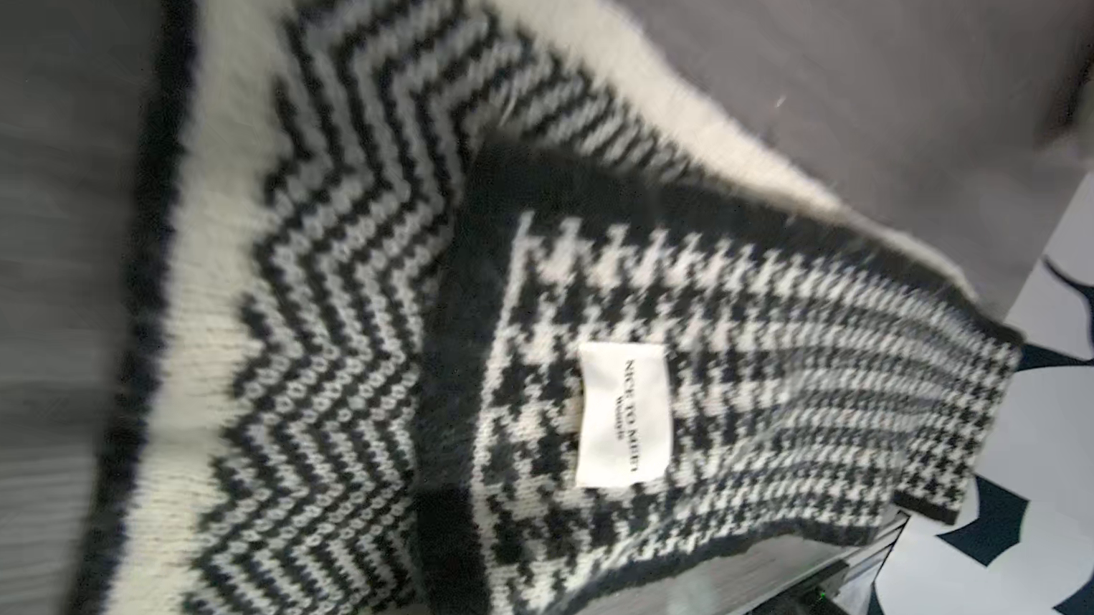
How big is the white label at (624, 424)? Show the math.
Real size ≈ 5.1 cm
Endpoints: (622, 485), (627, 343)
Size in the image = √((627 − 622)² + (485 − 343)²) = 142 px
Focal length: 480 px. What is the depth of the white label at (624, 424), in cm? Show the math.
Distance = focal length × real size / size in the image = 480 × 5.1 / 142 = 17.2 cm
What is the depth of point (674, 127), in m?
0.157
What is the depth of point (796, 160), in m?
0.203
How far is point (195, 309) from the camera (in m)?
0.104
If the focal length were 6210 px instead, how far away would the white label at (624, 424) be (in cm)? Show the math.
Distance = focal length × real size / size in the image = 6210 × 5.1 / 142 = 223.0 cm
